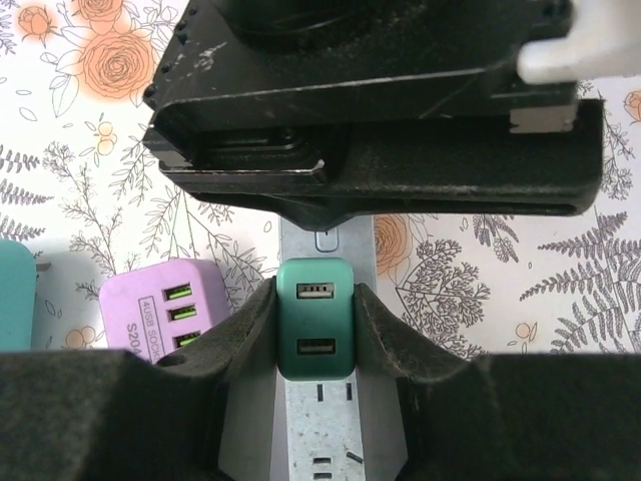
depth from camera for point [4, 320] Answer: Estimated at 17.6 centimetres.
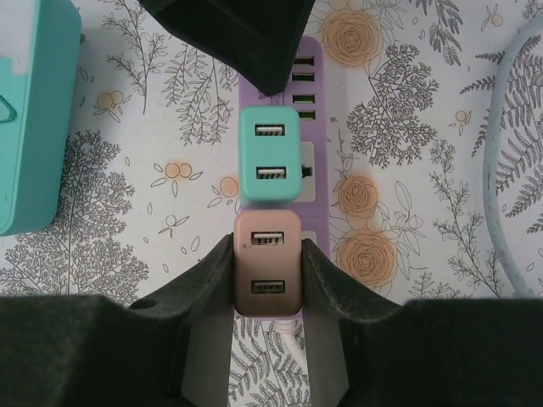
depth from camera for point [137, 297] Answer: Estimated at 20.5 centimetres.
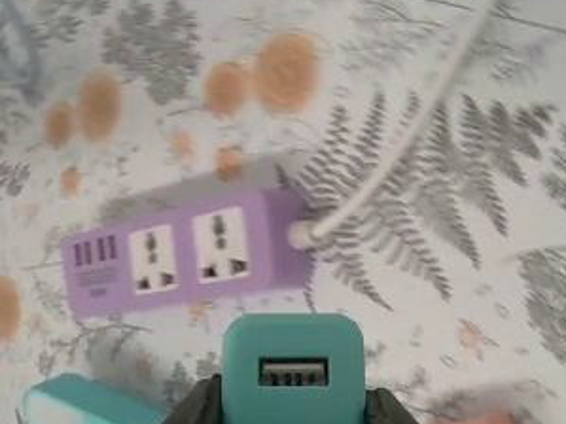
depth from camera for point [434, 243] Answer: Estimated at 32.6 centimetres.
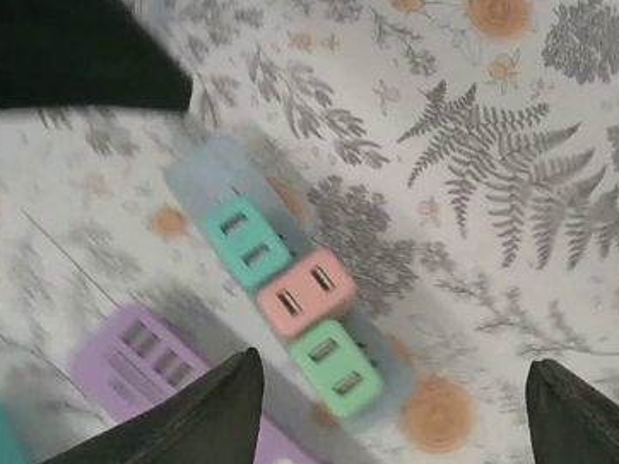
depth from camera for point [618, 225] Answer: Estimated at 37.4 centimetres.
